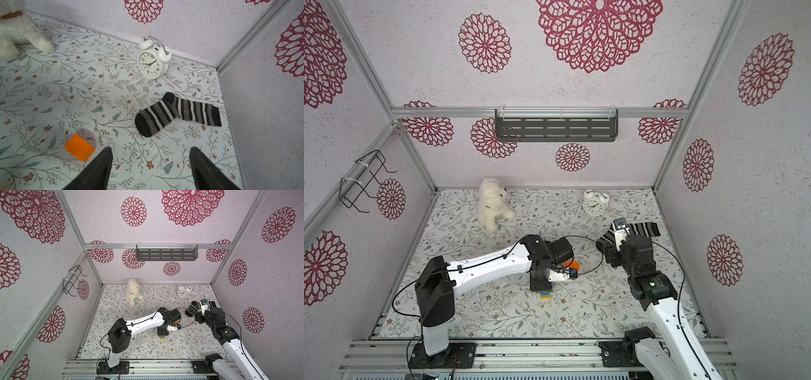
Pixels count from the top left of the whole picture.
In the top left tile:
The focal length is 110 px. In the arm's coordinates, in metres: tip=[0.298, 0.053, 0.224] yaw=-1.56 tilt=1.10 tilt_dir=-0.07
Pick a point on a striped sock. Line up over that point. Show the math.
Striped sock: pixel (177, 113)
Spot straight below the gripper: (136, 167)
Offset right in the image ~ 0.121 m
Offset up in the image ~ 0.140 m
Image right, in the arm's axes = (cos(yaw), sin(yaw)) = (cos(-1.56), sin(-1.56)) = (0.011, -1.000)
Image up, in the arm's axes = (-sin(yaw), cos(yaw)) = (1.000, 0.011)
Move = offset right * image right + offset up * image up = 0.121 * (0.011, -1.000) + 0.140 * (1.000, 0.011) = (0.141, -0.119) m
New position = tip + move = (0.298, 0.053) + (0.141, -0.119) = (0.439, -0.066) m
Length of the move = sqrt(0.141**2 + (-0.119)**2) = 0.185 m
Lined up before moving (within 0.02 m)? 0.185 >= 0.02, so no
